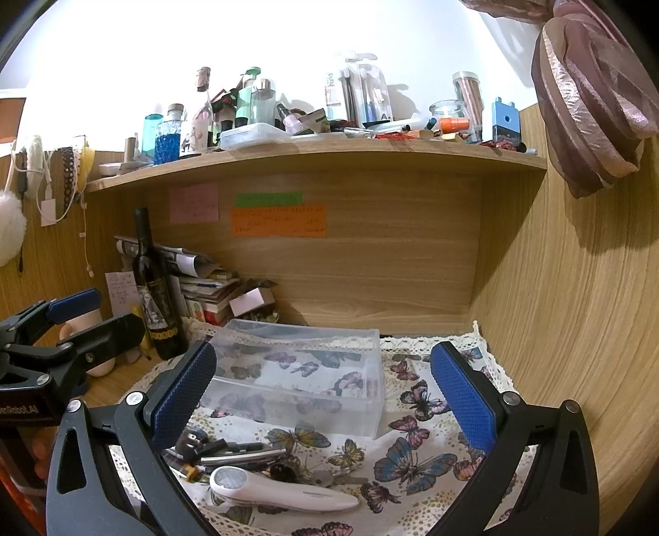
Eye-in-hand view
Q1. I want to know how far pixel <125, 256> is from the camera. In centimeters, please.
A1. Approximately 44.1cm.

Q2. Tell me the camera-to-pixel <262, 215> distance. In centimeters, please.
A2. 50.2cm or so.

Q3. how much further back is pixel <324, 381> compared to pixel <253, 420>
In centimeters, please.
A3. 8.3cm more distance.

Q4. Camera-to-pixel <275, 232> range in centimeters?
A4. Its depth is about 50.9cm.

